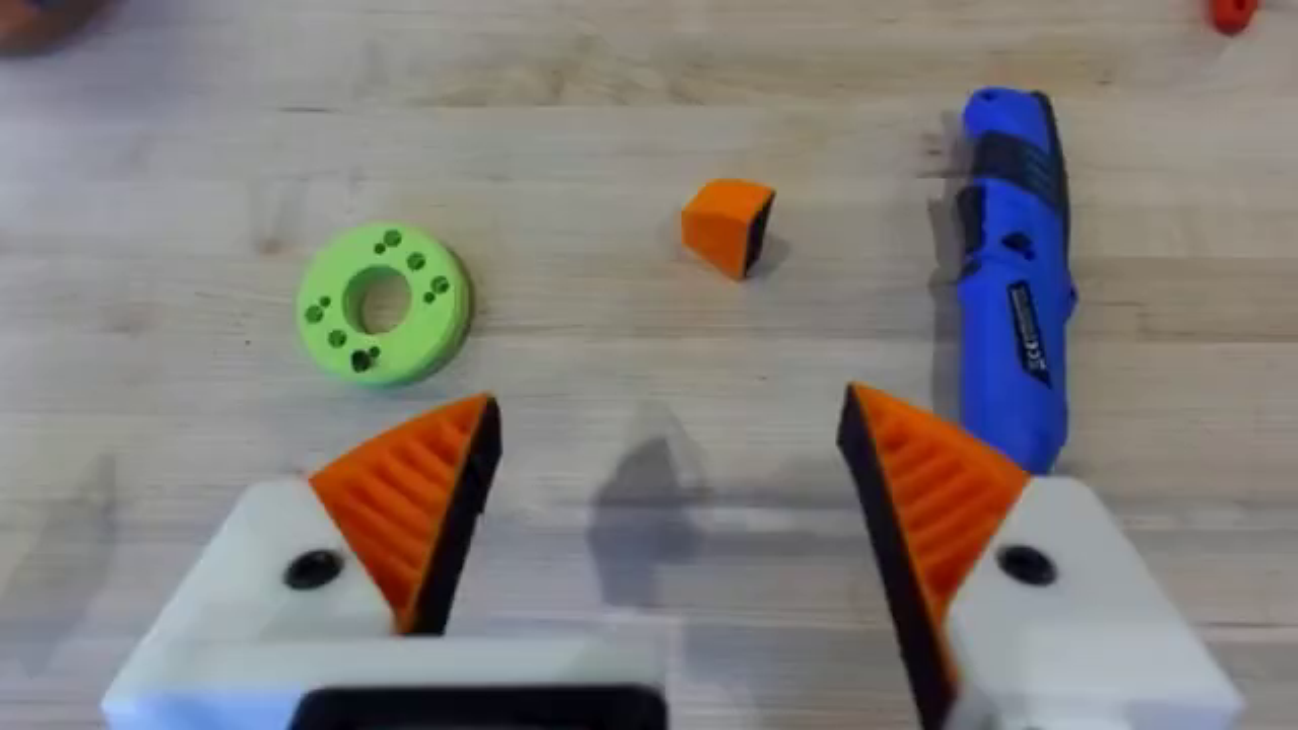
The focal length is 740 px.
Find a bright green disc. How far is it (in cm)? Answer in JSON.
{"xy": [380, 250], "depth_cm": 40.4}
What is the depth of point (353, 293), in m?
0.402
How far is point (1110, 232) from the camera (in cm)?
40.4
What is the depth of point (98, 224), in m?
0.430
